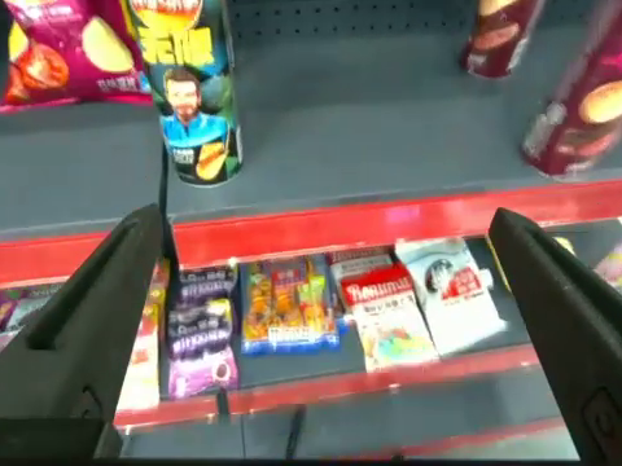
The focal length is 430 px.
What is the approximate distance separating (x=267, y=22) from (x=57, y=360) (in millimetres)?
548

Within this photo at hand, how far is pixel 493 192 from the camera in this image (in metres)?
0.385

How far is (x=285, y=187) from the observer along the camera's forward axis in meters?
0.377

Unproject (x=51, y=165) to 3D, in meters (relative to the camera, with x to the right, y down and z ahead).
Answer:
(-0.243, -0.063, 0.393)

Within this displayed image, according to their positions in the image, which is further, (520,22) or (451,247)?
(451,247)

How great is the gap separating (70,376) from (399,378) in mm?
709

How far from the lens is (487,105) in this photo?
18.69 inches

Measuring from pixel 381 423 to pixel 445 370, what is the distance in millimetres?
319

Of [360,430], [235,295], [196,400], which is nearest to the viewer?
[196,400]

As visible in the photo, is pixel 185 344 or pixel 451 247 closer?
pixel 185 344

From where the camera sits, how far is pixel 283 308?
723 millimetres

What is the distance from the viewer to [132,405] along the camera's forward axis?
0.638m

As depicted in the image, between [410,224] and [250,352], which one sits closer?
[410,224]

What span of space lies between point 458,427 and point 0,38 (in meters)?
1.092

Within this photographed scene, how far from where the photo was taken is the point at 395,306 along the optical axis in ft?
2.415

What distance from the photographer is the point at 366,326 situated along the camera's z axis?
2.377 feet

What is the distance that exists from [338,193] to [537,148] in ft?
0.630

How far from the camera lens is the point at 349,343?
0.723 meters

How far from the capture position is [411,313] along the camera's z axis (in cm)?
73.5

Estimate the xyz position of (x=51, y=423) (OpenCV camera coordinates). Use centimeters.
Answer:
(-4.0, 2.9, 6.3)

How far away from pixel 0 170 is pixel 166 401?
417 millimetres

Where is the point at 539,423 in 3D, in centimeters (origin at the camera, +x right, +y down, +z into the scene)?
(53.4, 44.8, 101.2)

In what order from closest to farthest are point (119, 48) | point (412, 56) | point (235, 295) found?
1. point (119, 48)
2. point (412, 56)
3. point (235, 295)
